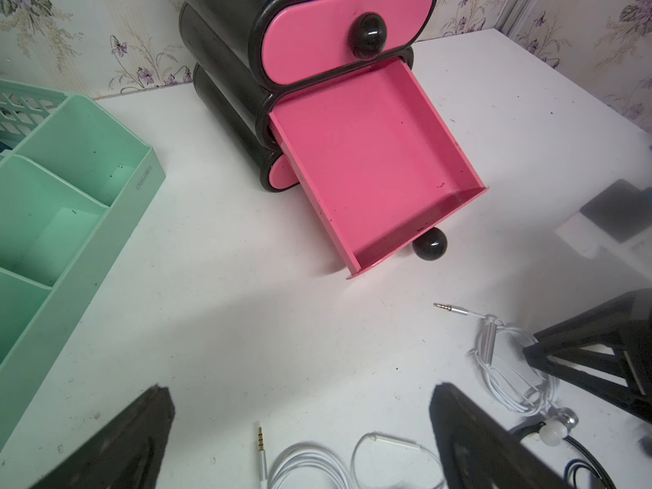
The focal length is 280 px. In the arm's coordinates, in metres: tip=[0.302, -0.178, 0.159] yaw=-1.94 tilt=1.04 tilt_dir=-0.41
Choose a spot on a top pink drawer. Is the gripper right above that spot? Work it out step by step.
Top pink drawer: pixel (306, 46)
Spot straight below the gripper: (289, 416)
Gap right in the image ≈ 0.002 m
Gap up in the image ≈ 0.219 m
Image right, in the arm's axes = (cos(yaw), sin(yaw)) = (cos(-1.94), sin(-1.94)) = (-0.361, -0.933)
Image up, in the arm's axes = (-sin(yaw), cos(yaw)) = (0.933, -0.361)
Move = gap right × image right + gap up × image up = 0.002 × (-0.361, -0.933) + 0.219 × (0.933, -0.361) = (0.204, -0.081) m
Target = tip + move = (0.302, -0.178) + (0.204, -0.081) = (0.506, -0.259) m
Length of the move = √(0.204² + (-0.081)²) = 0.219 m
Lined up (within 0.02 m)? 0.219 ≥ 0.02, so no
